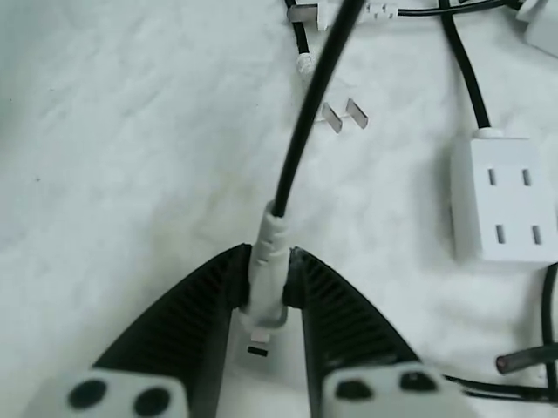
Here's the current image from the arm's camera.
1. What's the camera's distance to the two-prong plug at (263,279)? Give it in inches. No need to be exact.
5
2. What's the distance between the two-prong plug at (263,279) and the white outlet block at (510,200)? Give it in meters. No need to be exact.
0.10
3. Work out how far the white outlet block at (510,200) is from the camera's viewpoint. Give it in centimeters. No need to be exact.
15
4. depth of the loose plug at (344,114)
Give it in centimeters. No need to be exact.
18
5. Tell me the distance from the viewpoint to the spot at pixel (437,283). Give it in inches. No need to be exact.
6
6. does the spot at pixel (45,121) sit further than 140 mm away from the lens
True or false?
true
